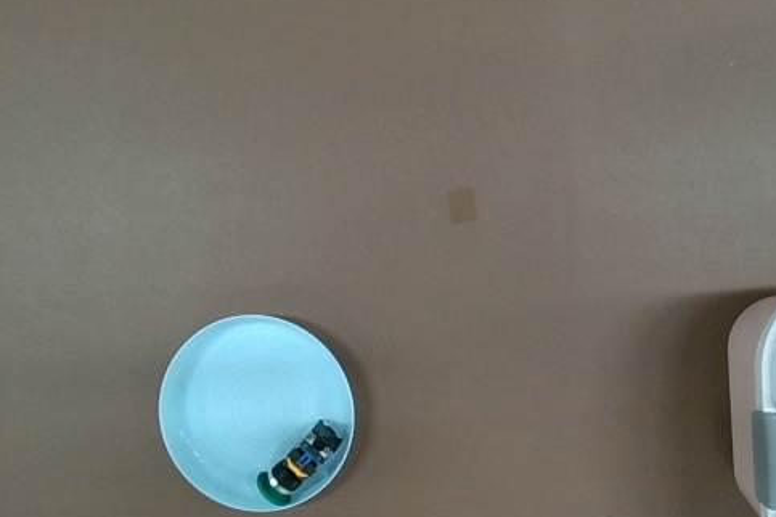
Grasp planning: width of the blue plate near <240, 394>? Tell me briefly. -> 18.3 cm wide.
How far off is the black switch near <302, 460> from whoever took this picture? Tell me briefly. -> Depth: 55.1 cm.
Give me the range from the camera to the blue plate near <240, 394>. Tell me briefly. -> 58.7 cm.
